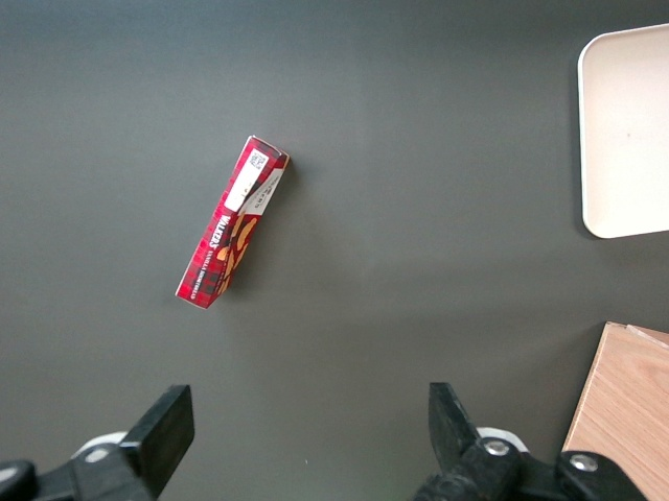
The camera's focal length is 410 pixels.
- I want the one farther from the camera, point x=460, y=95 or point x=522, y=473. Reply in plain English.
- Given point x=460, y=95 and point x=522, y=473, the farther one from the lens is point x=460, y=95.
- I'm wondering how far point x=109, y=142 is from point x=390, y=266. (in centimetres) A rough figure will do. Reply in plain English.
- The straight-line distance between point x=390, y=266 and point x=109, y=142 is 42 centimeters.
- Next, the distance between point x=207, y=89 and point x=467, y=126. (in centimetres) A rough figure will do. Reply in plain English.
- Point x=467, y=126 lies at a distance from point x=207, y=89 of about 35 centimeters.
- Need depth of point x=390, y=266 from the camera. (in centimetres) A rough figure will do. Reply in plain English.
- The z-distance from the camera to point x=390, y=266 is 57 centimeters.
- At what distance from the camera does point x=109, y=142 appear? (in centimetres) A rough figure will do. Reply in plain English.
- Looking through the camera, point x=109, y=142 is about 54 centimeters away.
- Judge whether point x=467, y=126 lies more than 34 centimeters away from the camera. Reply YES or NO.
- YES
